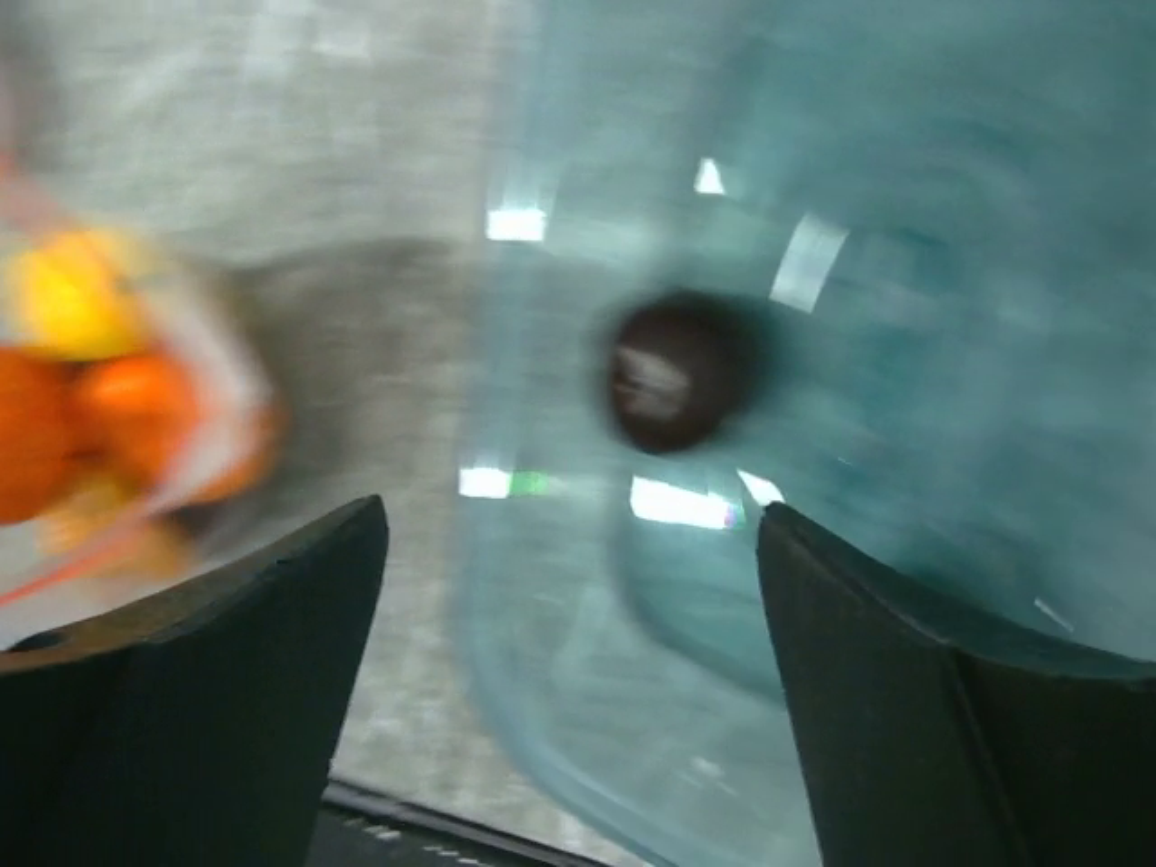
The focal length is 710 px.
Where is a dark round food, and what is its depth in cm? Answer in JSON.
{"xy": [680, 353], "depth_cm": 24.2}
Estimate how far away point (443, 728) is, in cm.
39.8
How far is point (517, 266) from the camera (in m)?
0.32
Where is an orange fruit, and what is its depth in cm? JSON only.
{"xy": [38, 434], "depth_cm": 29.8}
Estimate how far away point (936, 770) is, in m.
0.07
